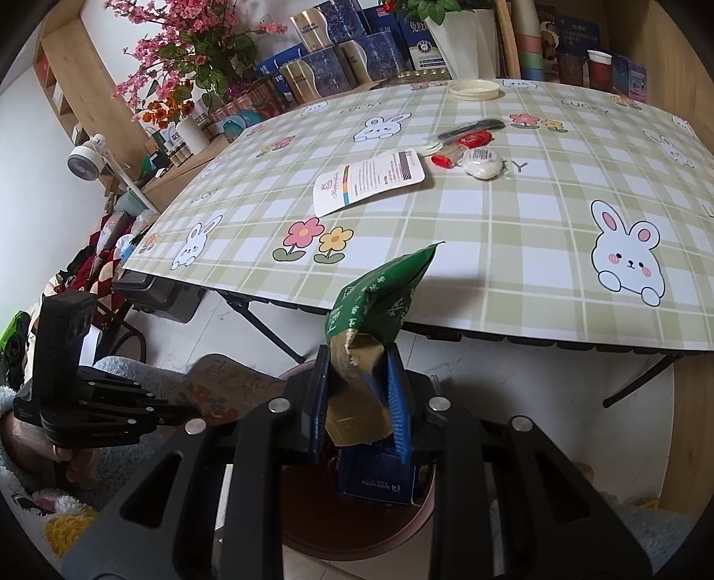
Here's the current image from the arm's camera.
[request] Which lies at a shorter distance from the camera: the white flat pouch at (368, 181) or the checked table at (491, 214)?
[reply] The checked table.
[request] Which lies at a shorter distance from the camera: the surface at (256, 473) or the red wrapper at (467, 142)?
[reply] The surface at (256, 473).
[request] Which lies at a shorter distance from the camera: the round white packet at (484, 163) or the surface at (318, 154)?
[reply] The round white packet at (484, 163).
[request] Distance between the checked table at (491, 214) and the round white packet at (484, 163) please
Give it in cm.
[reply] 5.7 cm.
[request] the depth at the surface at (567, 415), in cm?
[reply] 42.8 cm.
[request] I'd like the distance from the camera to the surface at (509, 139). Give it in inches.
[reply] 9.5 in.
